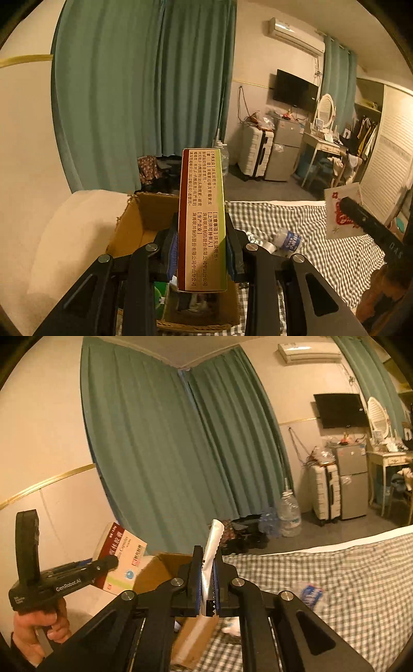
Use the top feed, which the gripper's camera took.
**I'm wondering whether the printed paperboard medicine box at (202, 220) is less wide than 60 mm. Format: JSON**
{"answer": true}

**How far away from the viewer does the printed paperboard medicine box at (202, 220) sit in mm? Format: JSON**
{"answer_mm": 97}

